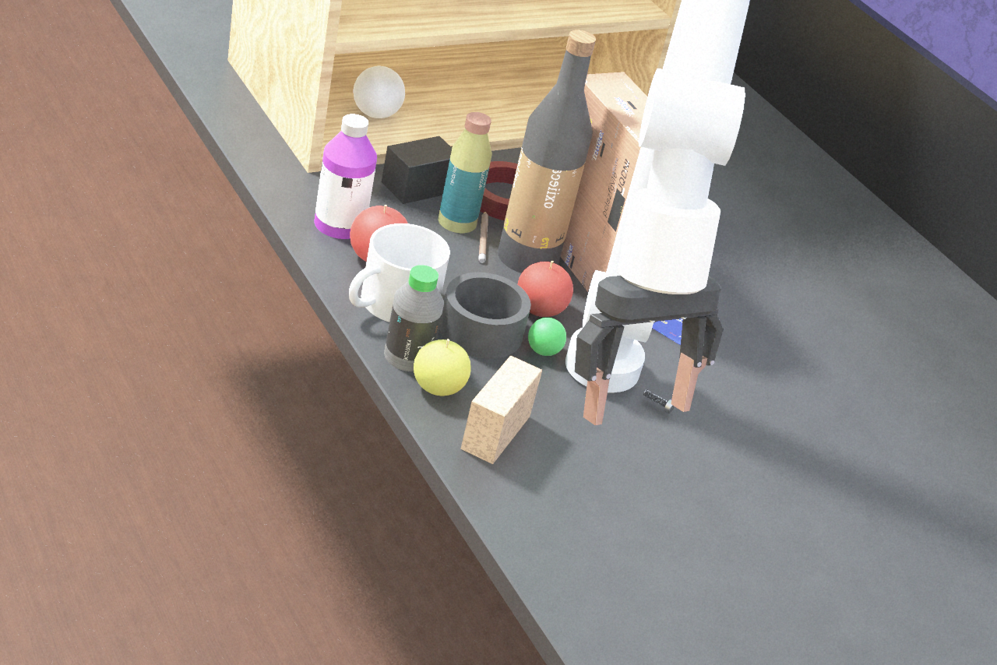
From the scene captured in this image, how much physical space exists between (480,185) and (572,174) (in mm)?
138

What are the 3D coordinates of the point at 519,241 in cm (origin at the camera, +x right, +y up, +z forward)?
(2.5, 10.8, 178.0)

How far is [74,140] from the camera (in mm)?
3175

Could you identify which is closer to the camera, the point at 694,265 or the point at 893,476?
the point at 694,265

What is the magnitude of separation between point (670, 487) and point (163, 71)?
3.124ft

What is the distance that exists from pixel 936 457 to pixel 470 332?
21.22 inches

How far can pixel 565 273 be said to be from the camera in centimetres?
172.1

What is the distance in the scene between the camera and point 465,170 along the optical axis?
179.1 cm

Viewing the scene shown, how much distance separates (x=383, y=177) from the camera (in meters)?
1.893

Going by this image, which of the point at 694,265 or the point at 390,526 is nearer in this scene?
the point at 694,265

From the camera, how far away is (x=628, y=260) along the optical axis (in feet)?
4.027

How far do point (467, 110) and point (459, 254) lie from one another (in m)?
0.324

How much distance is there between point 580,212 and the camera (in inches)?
70.35

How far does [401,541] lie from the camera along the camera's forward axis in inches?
96.06

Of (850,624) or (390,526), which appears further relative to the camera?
(390,526)

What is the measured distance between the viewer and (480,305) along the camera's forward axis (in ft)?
5.648

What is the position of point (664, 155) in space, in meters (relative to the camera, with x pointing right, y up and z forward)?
(0.133, 0.142, 1.197)
